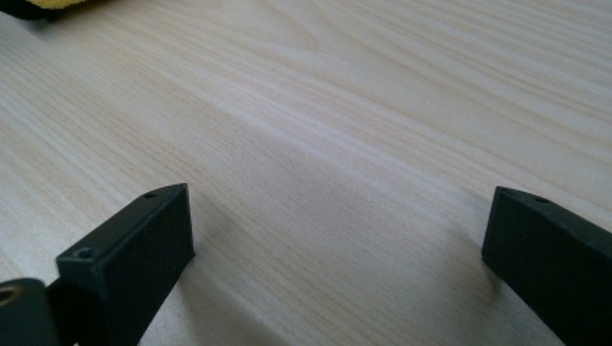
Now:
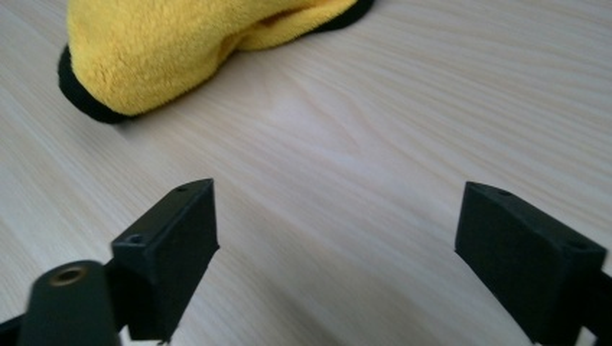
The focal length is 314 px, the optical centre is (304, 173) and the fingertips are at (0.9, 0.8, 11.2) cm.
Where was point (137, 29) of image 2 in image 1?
out of view
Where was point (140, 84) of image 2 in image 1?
out of view
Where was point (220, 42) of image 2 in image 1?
out of view
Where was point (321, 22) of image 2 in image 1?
out of view
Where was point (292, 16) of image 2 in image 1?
out of view
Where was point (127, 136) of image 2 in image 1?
[43, 36]
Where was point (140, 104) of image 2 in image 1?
[60, 0]
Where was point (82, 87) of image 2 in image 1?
out of view
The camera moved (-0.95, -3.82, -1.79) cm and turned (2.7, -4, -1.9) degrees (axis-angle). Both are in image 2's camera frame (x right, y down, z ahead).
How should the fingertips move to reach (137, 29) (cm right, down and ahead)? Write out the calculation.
Same point in image 1: out of view, so can't triangulate
Depth ≈ 14.7 cm
Right of the camera = (x − centre x) × depth / focal length = (137 − 304) × 14.7 / 314 = -7.8 cm
Down from the camera = (y − centre y) × depth / focal length = (29 − 173) × 14.7 / 314 = -6.7 cm
From the fingertips = (right, down, depth) − fingertips = (-7.8, -6.7, 14.7) − (0.9, 0.8, 11.2) = (-8.7, -7.5, 3.5) cm
Would the fingertips close on that exact spot? no
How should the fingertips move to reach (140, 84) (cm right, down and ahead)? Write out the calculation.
Same point in image 1: out of view, so can't triangulate
Depth ≈ 15.5 cm
Right of the camera = (x − centre x) × depth / focal length = (140 − 304) × 15.5 / 314 = -8.1 cm
Down from the camera = (y − centre y) × depth / focal length = (84 − 173) × 15.5 / 314 = -4.4 cm
From the fingertips = (right, down, depth) − fingertips = (-8.1, -4.4, 15.5) − (0.9, 0.8, 11.2) = (-9.0, -5.2, 4.3) cm
Would the fingertips close on that exact spot? no
